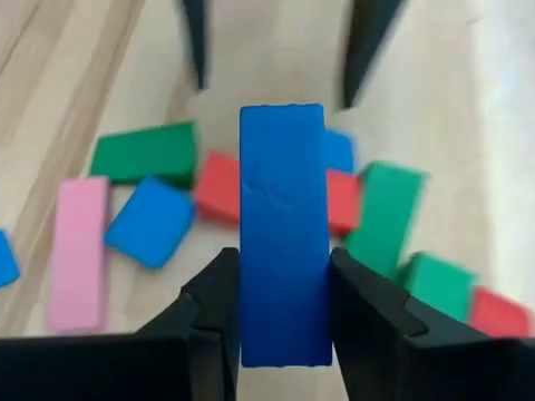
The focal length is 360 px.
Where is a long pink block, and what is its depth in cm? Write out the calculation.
Location: (77, 306)
Edge pixels: (52, 253), (103, 256)
Size in the image = √((103 - 52)² + (256 - 253)²) = 51 px
Real size ≈ 2.4 cm
Distance = focal length × real size / size in the image = 360 × 2.4 / 51 = 16.9 cm
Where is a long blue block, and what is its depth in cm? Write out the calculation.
Location: (285, 339)
Edge pixels: (280, 106), (286, 365)
Size in the image = √((286 - 280)² + (365 - 106)²) = 259 px
Real size ≈ 7.2 cm
Distance = focal length × real size / size in the image = 360 × 7.2 / 259 = 10.0 cm
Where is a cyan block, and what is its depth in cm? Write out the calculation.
Location: (148, 227)
Edge pixels: (130, 256), (175, 188)
Size in the image = √((175 - 130)² + (256 - 188)²) = 82 px
Real size ≈ 3.9 cm
Distance = focal length × real size / size in the image = 360 × 3.9 / 82 = 17.1 cm
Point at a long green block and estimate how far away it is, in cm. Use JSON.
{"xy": [154, 152], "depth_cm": 19.3}
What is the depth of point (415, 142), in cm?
22.6
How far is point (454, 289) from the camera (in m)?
0.173
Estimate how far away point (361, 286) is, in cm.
8.1
